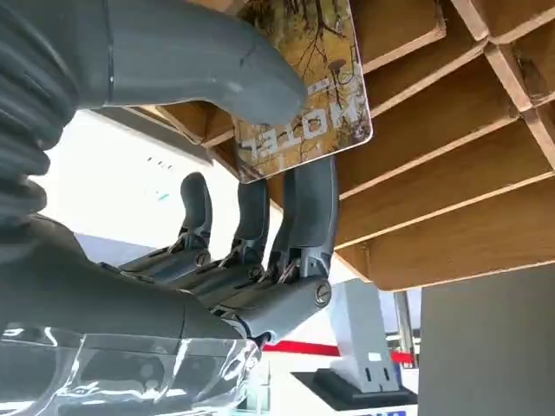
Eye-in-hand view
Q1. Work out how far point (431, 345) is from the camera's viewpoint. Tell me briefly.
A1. Around 24.2 cm.

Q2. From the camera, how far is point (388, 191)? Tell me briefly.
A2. Somewhere near 16.7 cm.

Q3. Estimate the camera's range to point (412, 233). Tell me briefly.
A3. Estimated at 18.0 cm.

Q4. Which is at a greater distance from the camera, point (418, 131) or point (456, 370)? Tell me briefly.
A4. Point (456, 370), by depth.

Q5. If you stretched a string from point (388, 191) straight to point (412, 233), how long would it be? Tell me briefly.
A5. Looks like 2.9 cm.

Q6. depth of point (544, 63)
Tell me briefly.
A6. Estimated at 10.7 cm.

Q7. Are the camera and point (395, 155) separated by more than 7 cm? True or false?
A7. True.

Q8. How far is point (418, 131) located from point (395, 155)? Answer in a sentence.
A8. The distance is about 1.2 cm.

